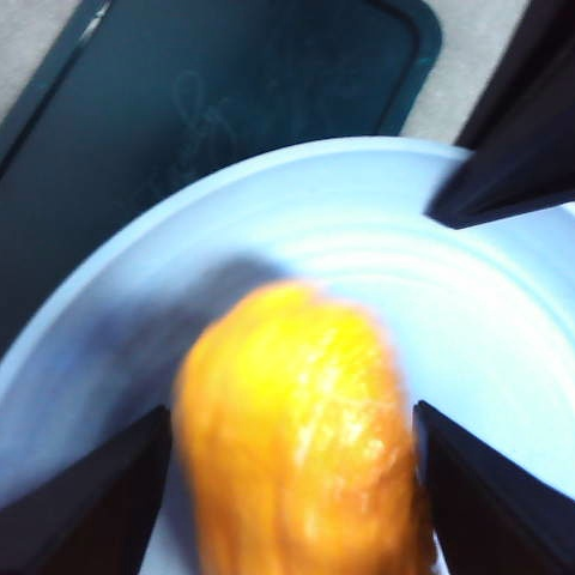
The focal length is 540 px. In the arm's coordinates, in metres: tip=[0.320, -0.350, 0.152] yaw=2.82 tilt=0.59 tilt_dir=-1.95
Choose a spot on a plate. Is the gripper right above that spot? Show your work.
Plate: pixel (526, 322)
Where the gripper would land: (298, 418)
Error right in the image ≈ 0.068 m
Error up in the image ≈ 0.027 m
Image right, in the arm's axes = (cos(yaw), sin(yaw)) = (cos(2.82), sin(2.82)) = (-0.949, 0.316)
Image up, in the arm's axes = (-sin(yaw), cos(yaw)) = (-0.316, -0.949)
Move = error right × image right + error up × image up = 0.068 × (-0.949, 0.316) + 0.027 × (-0.316, -0.949) = (-0.073, -0.004) m
Target = tip + move = (0.320, -0.350) + (-0.073, -0.004) = (0.247, -0.354) m
Length of the move = √((-0.073)² + (-0.004)²) = 0.073 m
Lined up (within 0.02 m)? 0.073 ≥ 0.02, so no
